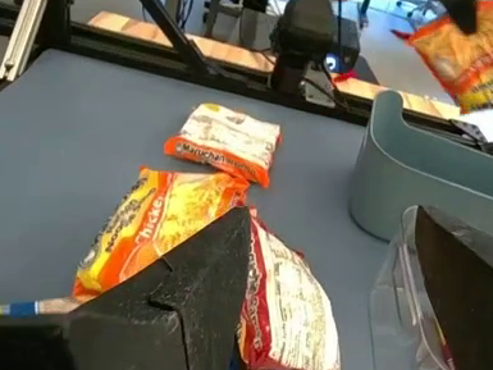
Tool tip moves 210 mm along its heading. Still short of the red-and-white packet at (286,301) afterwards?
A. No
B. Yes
A
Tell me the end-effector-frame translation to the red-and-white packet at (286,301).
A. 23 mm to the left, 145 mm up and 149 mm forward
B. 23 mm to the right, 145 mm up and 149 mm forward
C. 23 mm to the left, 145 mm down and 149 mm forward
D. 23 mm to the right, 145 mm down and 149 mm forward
C
